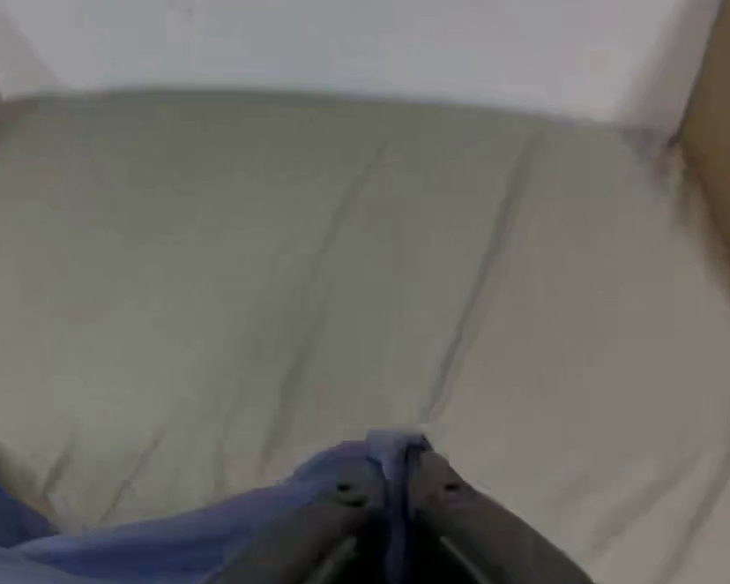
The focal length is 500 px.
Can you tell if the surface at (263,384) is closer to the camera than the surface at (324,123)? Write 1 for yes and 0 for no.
1
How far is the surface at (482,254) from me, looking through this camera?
Its depth is about 56.3 centimetres.
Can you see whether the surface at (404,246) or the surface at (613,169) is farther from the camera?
Looks like the surface at (613,169).
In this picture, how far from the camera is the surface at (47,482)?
37.9 centimetres.
